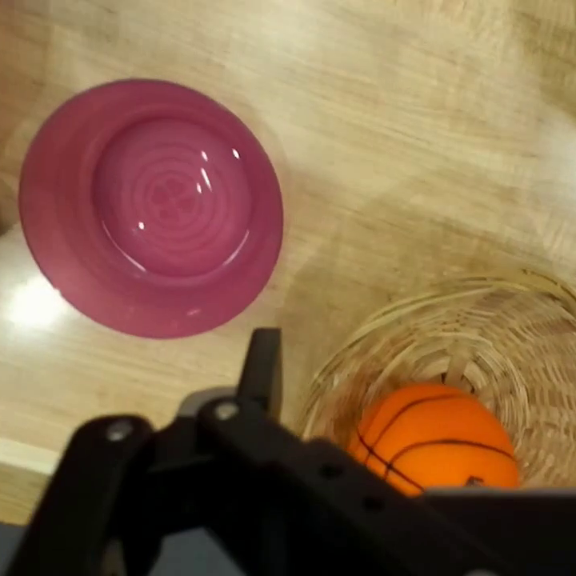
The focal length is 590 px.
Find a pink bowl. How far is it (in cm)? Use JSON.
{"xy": [151, 190], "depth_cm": 31.3}
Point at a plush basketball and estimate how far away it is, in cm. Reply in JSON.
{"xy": [432, 441], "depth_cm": 28.1}
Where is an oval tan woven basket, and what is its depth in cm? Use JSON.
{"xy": [499, 337], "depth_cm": 32.8}
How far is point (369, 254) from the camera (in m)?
0.33
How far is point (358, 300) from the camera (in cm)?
33.6
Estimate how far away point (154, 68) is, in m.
0.29
